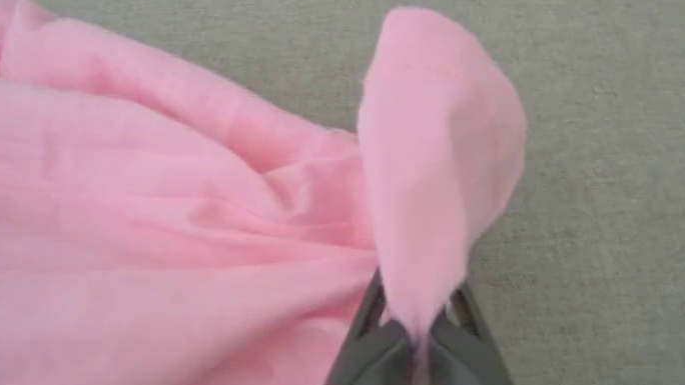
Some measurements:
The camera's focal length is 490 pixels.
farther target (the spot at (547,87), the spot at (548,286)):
spot at (547,87)
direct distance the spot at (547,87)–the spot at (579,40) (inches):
1.5
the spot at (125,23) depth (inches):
11.4
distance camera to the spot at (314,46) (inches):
9.9
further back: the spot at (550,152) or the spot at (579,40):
spot at (579,40)
